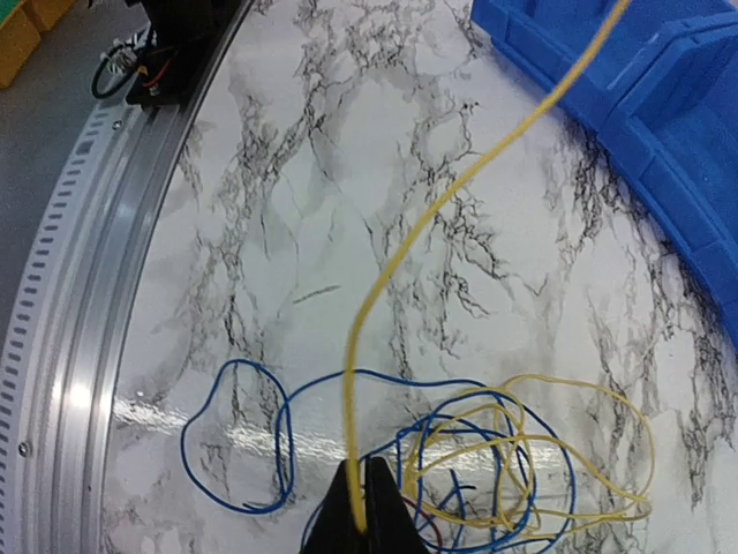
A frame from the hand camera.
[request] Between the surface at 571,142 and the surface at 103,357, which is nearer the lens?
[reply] the surface at 103,357
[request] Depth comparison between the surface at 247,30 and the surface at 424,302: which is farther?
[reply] the surface at 247,30
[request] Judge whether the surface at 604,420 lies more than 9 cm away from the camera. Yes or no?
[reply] yes
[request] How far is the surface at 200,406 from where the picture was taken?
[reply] 20.7 cm
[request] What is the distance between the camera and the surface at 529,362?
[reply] 21.1 cm
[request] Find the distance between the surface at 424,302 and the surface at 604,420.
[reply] 13.3 cm
